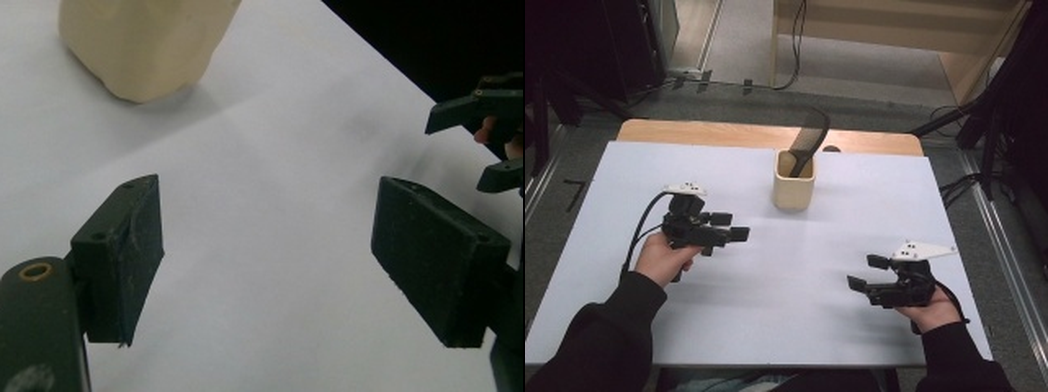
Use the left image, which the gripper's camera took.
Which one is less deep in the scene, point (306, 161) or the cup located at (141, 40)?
cup located at (141, 40)
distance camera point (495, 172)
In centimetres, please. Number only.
24.9
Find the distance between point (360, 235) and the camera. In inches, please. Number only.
10.7
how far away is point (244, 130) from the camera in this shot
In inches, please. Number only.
10.6
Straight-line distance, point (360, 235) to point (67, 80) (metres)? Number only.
0.227
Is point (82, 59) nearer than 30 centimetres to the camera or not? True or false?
True
